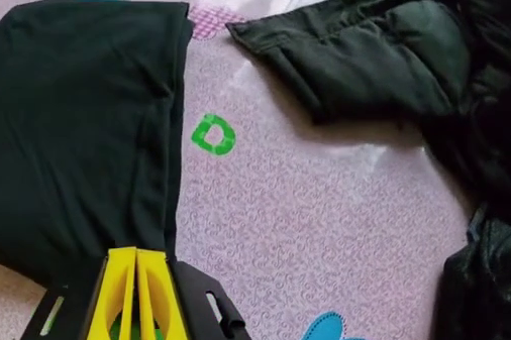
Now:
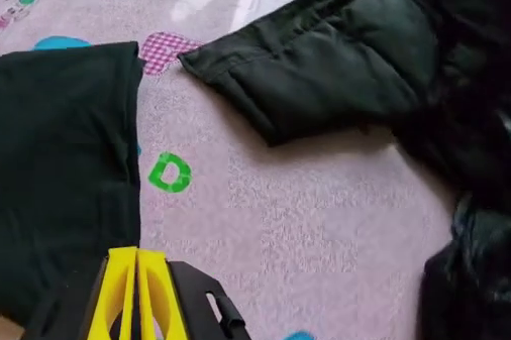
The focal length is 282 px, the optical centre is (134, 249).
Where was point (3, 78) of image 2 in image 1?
[40, 21]
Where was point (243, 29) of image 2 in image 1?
[291, 13]
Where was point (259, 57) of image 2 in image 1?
[307, 39]
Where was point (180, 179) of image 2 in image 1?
[223, 142]
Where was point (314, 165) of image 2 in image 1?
[354, 150]
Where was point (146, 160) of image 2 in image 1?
[190, 119]
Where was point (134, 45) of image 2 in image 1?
[185, 6]
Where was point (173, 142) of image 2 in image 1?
[218, 105]
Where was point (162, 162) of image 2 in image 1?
[206, 123]
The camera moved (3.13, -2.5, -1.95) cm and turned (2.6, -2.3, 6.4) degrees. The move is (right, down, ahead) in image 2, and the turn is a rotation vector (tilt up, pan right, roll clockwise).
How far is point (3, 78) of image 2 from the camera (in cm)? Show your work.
Same point in image 1: (40, 21)
Lens distortion: too large to triangulate
Depth ≈ 26.7 cm
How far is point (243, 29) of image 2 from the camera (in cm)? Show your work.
Same point in image 1: (291, 13)
Lens distortion: too large to triangulate
Depth ≈ 23.4 cm
